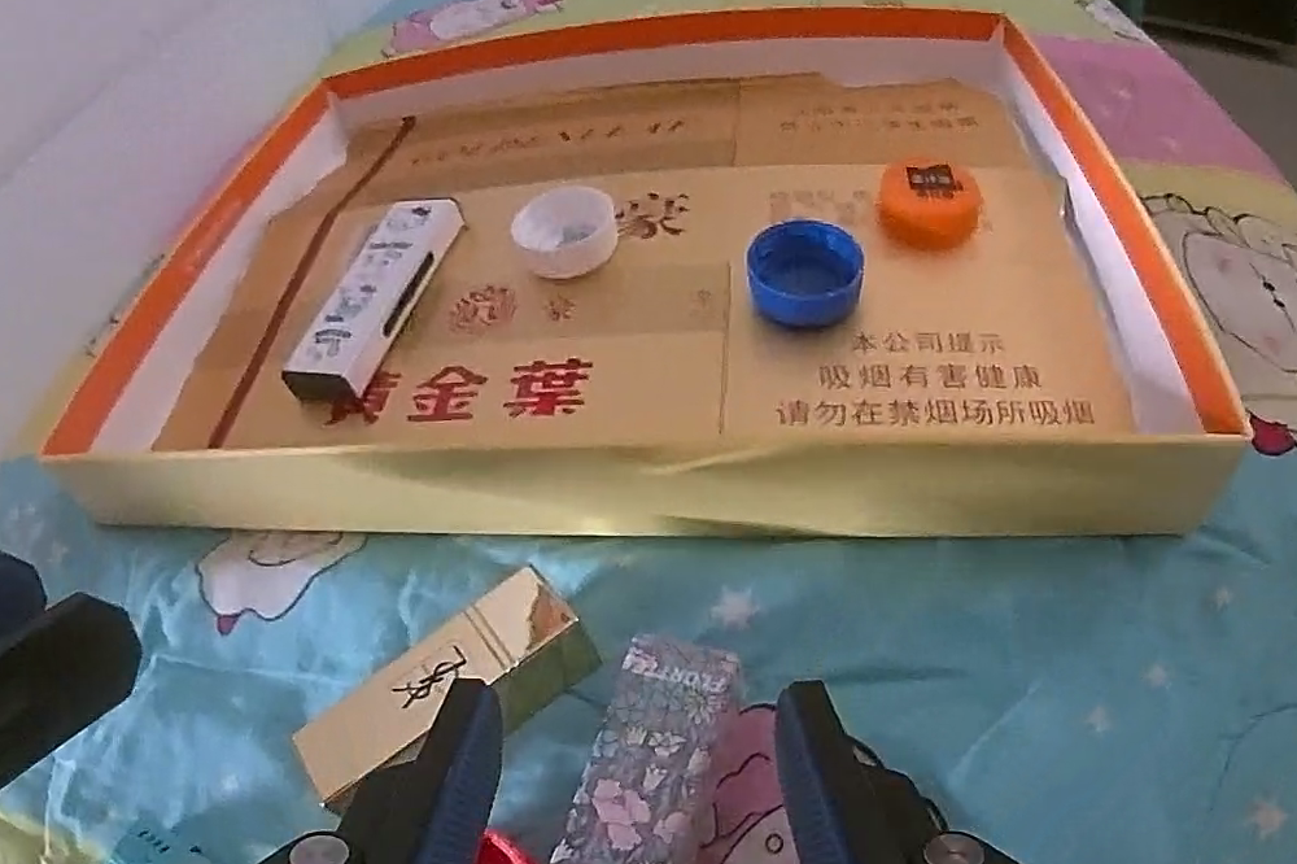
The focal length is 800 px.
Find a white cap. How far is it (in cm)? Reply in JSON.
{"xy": [566, 231], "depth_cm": 22.6}
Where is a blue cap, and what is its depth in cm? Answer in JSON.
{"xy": [806, 276], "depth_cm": 20.3}
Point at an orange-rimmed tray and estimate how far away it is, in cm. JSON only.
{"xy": [1179, 501], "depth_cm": 14.0}
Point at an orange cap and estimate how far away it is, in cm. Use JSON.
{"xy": [935, 203], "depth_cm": 20.5}
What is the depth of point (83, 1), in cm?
25.4
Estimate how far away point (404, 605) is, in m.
0.170
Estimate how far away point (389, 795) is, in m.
0.088
